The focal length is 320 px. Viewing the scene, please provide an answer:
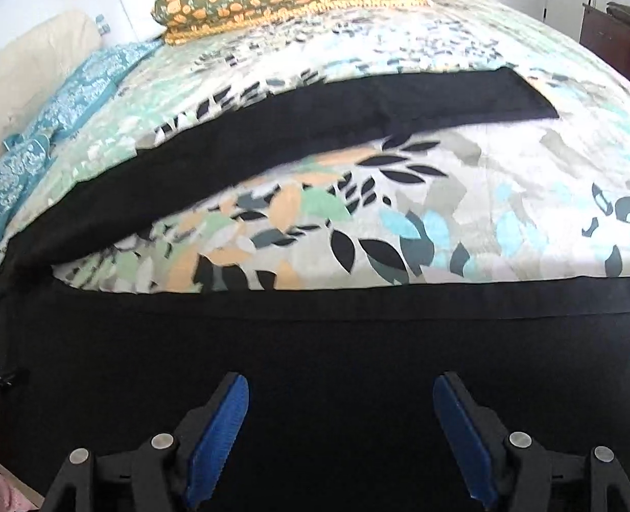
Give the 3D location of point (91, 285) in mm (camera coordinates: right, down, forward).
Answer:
(-233, 22, 266)

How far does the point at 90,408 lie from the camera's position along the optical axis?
17.1cm

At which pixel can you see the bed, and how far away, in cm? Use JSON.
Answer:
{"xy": [513, 189], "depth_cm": 21.8}

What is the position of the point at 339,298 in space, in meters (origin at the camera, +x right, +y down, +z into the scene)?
(0.014, 0.025, 0.185)

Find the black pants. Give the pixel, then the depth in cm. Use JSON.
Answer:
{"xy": [334, 352], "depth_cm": 16.4}

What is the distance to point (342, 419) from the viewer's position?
141 mm

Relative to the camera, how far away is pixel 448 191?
230mm

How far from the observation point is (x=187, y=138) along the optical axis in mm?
394

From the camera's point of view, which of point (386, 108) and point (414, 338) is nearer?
point (414, 338)

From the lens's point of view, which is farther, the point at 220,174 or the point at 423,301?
the point at 220,174

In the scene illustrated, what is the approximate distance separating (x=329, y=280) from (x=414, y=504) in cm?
14.1

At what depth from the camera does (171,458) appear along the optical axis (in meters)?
0.061

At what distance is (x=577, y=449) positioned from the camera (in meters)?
0.095

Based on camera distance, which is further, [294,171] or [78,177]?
[78,177]

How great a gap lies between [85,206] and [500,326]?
0.485 m

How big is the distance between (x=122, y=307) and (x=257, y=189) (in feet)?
0.510

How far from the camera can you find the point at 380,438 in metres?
0.131

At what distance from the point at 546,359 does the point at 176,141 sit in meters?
0.473

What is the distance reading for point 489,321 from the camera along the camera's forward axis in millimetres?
153
